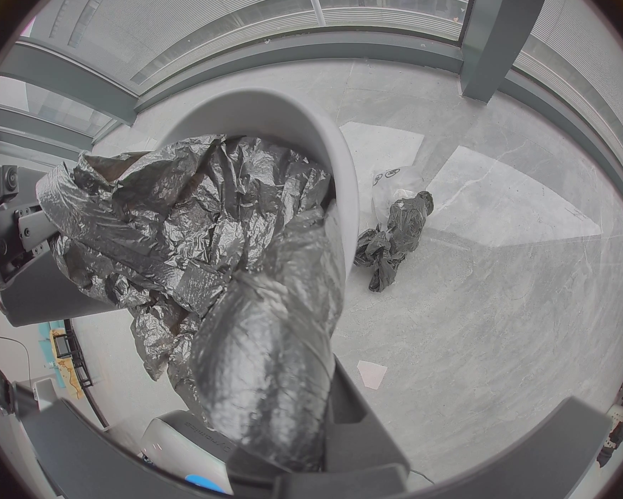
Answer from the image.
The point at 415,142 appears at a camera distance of 298 millimeters.
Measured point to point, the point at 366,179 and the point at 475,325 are 341 millimeters apart.
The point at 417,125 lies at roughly 297 millimeters from the camera.
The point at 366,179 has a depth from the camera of 322 millimeters.
